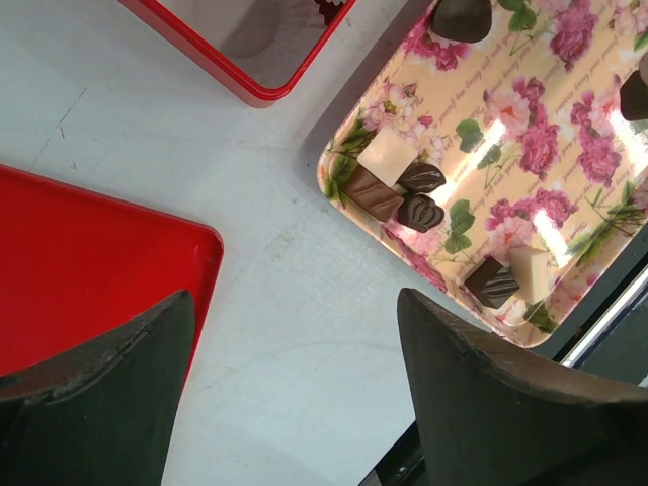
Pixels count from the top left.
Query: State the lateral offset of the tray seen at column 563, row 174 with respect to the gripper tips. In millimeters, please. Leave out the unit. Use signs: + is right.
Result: 183
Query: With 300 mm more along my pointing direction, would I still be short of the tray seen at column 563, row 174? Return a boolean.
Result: false
